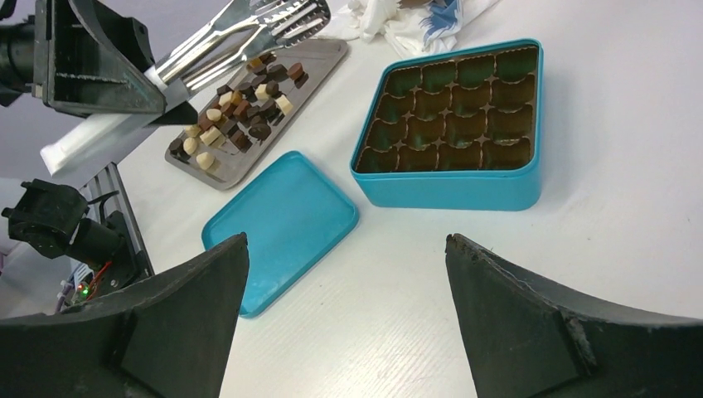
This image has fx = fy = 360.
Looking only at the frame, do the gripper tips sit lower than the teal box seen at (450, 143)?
yes
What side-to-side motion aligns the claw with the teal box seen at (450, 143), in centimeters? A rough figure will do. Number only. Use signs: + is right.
11
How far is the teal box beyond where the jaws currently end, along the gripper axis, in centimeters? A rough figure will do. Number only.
20
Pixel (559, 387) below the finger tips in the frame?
yes
